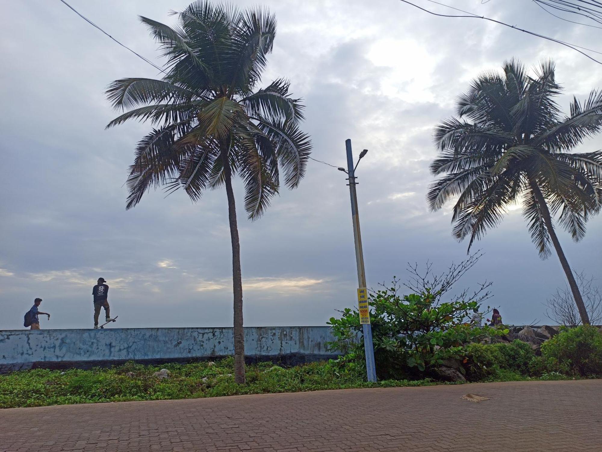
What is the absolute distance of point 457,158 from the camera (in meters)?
20.0

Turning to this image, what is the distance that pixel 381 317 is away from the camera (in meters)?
11.7

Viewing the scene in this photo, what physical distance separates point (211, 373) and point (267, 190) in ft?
17.2

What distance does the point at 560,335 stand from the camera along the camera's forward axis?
45.2ft

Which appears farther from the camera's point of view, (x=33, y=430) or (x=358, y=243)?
(x=358, y=243)

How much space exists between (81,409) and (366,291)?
656 centimetres

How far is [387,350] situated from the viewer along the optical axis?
36.9 feet

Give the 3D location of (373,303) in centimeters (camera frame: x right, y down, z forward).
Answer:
(193, 206, 1189)

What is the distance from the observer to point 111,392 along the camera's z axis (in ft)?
29.8

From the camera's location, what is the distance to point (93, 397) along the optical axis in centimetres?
884

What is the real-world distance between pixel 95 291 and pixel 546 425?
42.1 feet

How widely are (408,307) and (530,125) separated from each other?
461 inches

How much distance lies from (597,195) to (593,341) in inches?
314

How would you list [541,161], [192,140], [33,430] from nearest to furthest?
[33,430]
[192,140]
[541,161]

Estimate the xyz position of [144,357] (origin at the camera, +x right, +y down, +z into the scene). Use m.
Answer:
(-4.74, 3.98, 13.61)

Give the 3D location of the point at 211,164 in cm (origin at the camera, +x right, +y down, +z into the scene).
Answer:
(-258, -177, 1299)

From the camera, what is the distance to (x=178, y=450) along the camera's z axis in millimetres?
4828

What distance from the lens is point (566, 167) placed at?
1698cm

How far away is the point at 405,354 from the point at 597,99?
13.6 meters

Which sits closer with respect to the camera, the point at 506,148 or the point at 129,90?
the point at 129,90

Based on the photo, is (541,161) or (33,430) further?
(541,161)

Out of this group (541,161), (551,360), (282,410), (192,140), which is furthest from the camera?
(541,161)

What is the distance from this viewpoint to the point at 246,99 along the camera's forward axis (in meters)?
11.9
